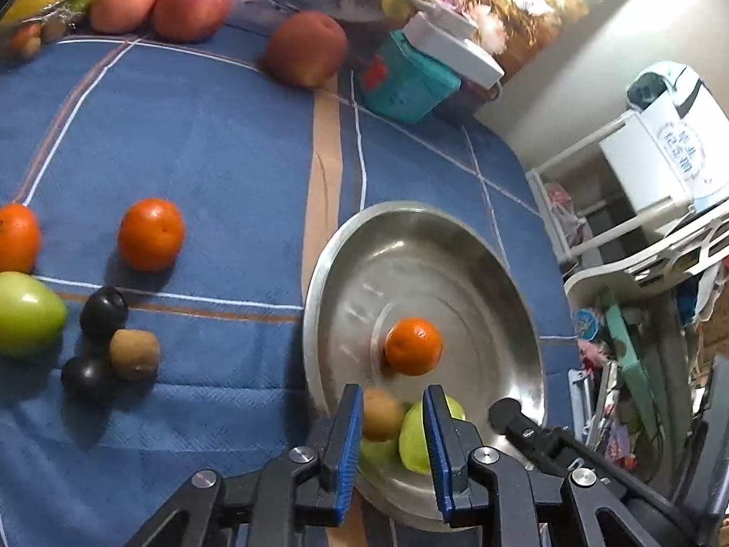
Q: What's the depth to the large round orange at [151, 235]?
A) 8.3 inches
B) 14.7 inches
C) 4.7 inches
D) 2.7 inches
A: C
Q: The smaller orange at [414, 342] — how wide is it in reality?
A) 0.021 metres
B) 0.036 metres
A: B
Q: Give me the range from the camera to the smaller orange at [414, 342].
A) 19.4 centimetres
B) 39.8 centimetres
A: A
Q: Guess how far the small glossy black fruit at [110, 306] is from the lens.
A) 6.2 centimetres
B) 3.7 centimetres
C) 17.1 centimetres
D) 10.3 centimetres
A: D
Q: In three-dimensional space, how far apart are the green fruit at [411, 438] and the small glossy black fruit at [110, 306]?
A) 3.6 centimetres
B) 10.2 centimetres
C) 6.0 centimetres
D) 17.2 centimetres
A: D
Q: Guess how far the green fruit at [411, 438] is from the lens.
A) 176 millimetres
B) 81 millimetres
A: A
